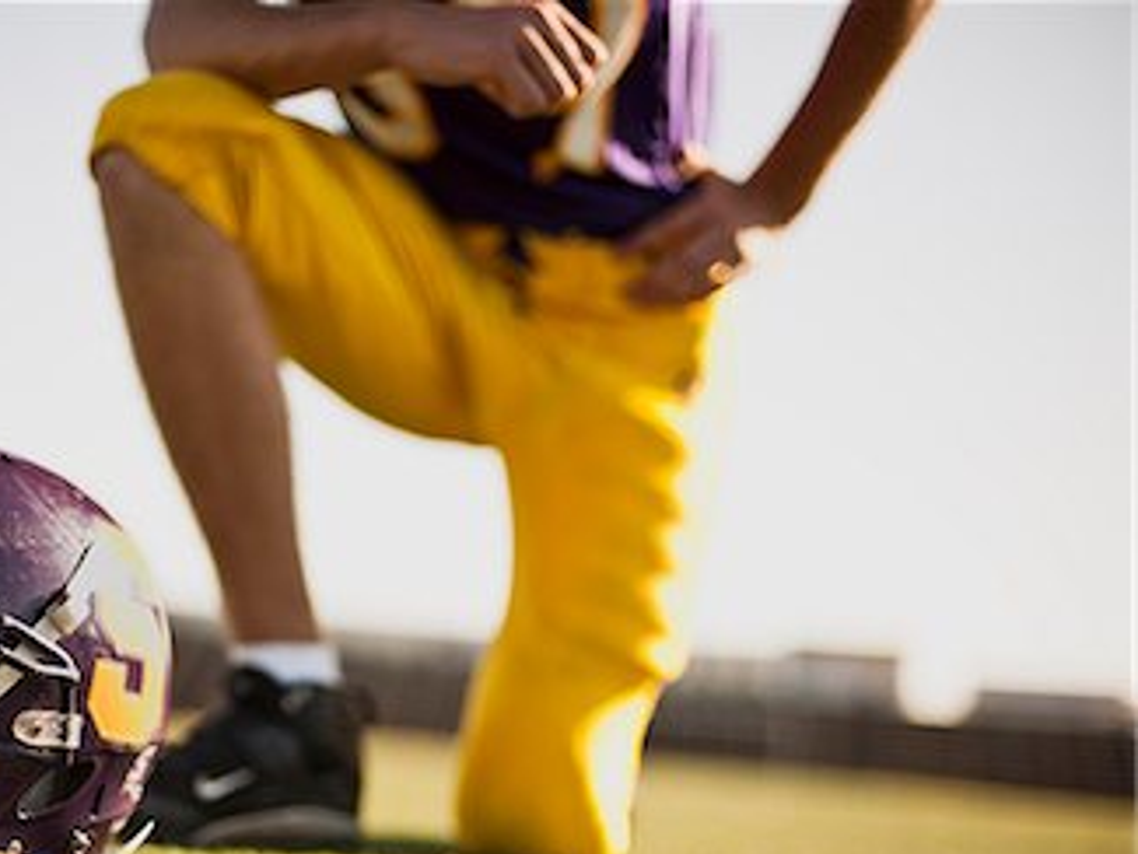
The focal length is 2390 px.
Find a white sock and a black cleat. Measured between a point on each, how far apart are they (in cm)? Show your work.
White sock: pixel (292, 663), depth ≈ 172.3 cm
Black cleat: pixel (264, 771), depth ≈ 167.9 cm
Offset in the image plane ≈ 7.6 cm
Depth offset = 172.3 - 167.9 = 4.4 cm
Distance = sqrt(offset in the image plane^2 + depth offset^2) = sqrt(7.6^2 + 4.4^2) = 8.8 cm
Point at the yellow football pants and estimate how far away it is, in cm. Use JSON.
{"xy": [481, 390], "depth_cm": 190.6}
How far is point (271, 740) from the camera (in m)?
1.691
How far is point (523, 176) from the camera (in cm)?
193.9
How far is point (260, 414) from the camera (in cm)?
172.6
